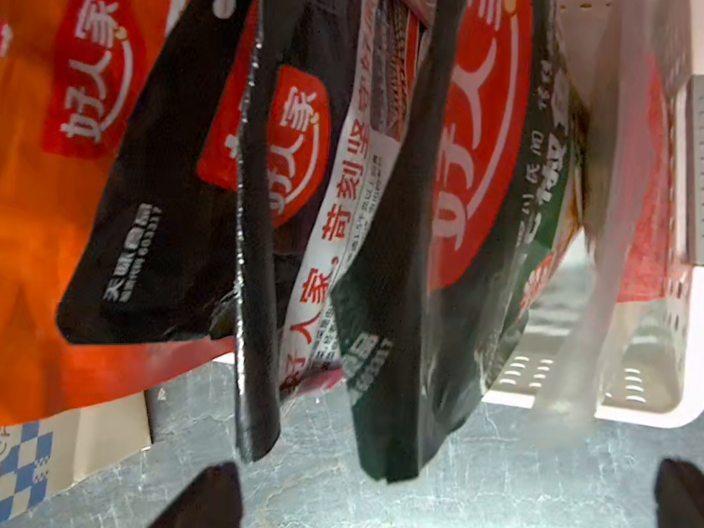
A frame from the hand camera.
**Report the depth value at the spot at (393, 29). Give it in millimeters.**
213 mm

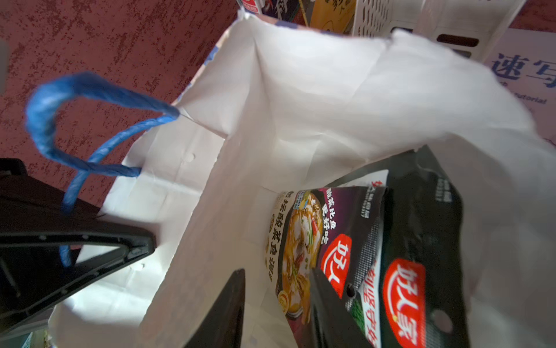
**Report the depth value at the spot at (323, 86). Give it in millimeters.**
116 mm

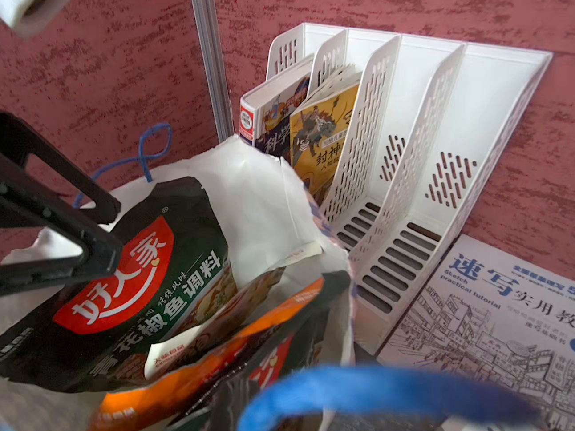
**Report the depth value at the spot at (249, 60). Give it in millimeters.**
644 mm

